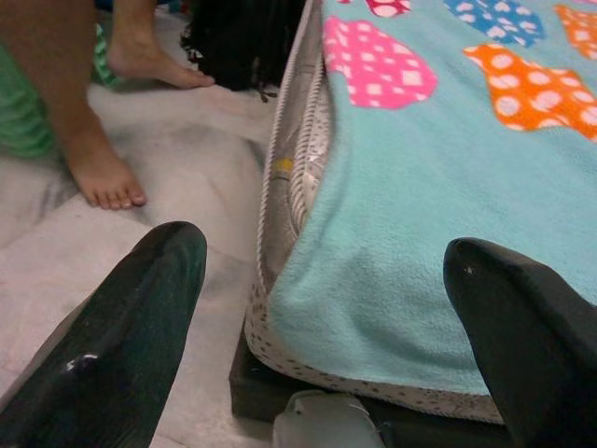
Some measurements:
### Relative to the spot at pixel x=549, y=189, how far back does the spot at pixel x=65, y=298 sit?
by 35.4 cm

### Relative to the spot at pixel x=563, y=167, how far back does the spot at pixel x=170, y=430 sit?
by 24.3 cm

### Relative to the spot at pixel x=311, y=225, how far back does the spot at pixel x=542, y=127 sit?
by 10.0 cm

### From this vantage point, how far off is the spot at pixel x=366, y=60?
Estimated at 35.2 cm.

